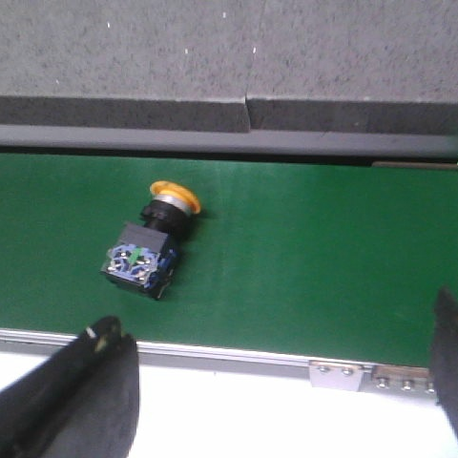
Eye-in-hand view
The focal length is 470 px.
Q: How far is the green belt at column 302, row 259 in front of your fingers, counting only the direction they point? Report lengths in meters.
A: 0.195 meters.
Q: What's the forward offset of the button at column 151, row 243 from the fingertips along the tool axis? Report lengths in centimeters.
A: 17.4 centimeters.
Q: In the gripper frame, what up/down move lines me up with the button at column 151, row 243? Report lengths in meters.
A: 0.049 meters down.
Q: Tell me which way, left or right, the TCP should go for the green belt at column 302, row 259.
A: Right.
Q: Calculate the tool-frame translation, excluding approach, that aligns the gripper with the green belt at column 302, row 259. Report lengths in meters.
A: 0.018 meters to the right; 0.069 meters down.
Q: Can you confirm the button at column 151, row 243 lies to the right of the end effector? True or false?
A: False.
